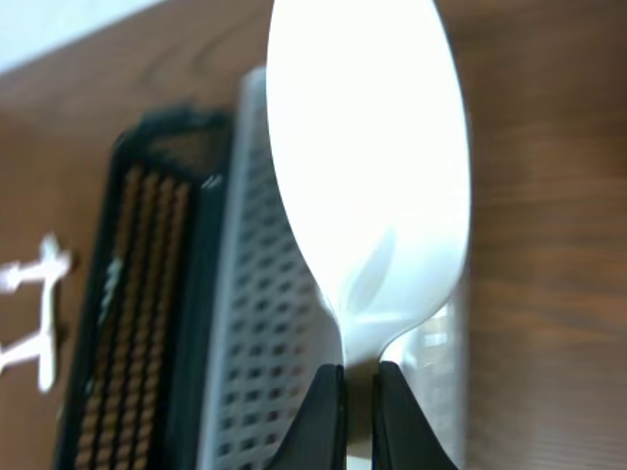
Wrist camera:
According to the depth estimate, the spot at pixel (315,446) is 2.5 inches from the camera.
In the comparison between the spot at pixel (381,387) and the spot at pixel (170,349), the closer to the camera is the spot at pixel (381,387).
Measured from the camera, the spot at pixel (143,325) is 14.4 inches away.
